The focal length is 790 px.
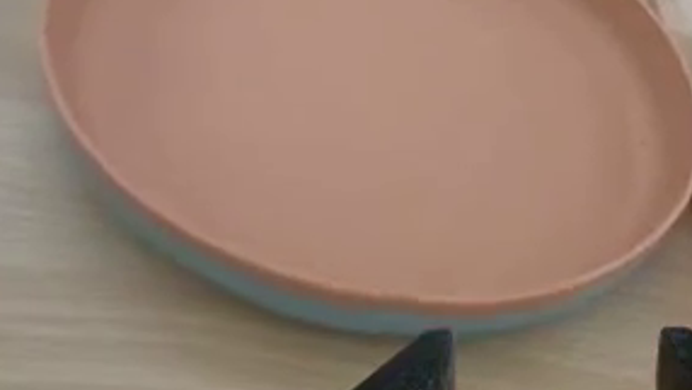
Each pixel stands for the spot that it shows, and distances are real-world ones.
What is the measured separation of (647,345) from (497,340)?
43 mm

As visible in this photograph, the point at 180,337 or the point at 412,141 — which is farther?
the point at 412,141

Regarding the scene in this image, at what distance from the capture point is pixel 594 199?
23.2cm

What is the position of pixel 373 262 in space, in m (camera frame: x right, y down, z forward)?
(0.008, 0.018, 0.207)

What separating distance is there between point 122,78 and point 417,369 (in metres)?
0.171

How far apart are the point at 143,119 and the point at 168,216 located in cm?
6.0

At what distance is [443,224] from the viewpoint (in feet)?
0.720

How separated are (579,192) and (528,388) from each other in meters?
0.073

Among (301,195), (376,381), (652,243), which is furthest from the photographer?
(301,195)

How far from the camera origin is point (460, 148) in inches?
9.47

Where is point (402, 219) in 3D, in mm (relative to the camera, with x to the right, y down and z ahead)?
(16, 7, 219)

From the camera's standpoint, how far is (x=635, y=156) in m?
0.235

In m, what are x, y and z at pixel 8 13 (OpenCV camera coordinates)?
(-0.096, -0.053, 0.251)

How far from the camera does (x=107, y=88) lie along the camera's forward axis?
0.769 feet

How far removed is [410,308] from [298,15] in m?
0.130

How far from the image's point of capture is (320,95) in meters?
0.246

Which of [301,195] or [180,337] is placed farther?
[301,195]

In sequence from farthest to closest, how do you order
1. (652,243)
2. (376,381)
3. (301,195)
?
(301,195) → (652,243) → (376,381)

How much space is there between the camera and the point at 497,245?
8.54 inches

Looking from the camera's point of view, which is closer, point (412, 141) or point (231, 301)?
point (231, 301)

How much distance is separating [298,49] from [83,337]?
0.114 meters

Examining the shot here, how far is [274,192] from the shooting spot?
0.716 feet

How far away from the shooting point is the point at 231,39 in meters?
0.255
